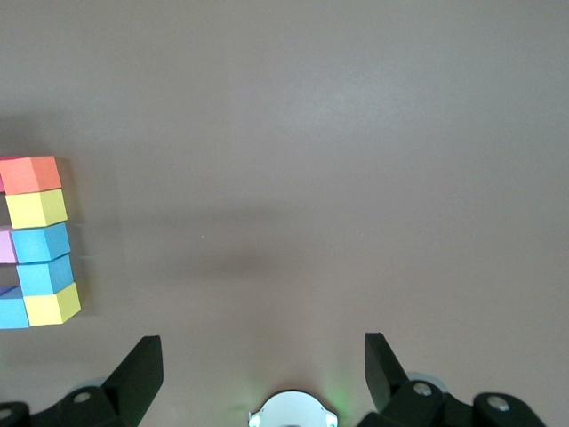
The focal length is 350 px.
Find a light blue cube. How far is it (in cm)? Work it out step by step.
Pixel: (36, 245)
Opposite edges: (38, 228), (43, 260)
Apparent span = sqrt((43 - 38)**2 + (260 - 228)**2) = 32 px
Real span ~ 6.1 cm
Depth = focal length * real span / apparent span = 350 * 6.1 / 32 = 66.7 cm
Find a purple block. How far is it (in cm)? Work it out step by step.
Pixel: (6, 246)
Opposite edges: (8, 226), (8, 262)
Apparent span = 262 - 226 = 36 px
Real span ~ 6.6 cm
Depth = focal length * real span / apparent span = 350 * 6.6 / 36 = 64.2 cm
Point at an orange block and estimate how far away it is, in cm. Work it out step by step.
Pixel: (24, 175)
Opposite edges: (28, 157), (32, 192)
Apparent span = sqrt((32 - 28)**2 + (192 - 157)**2) = 35 px
Real span ~ 6.0 cm
Depth = focal length * real span / apparent span = 350 * 6.0 / 35 = 60.0 cm
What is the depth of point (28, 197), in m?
0.600
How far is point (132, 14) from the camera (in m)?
0.593
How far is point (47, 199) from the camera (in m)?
0.621
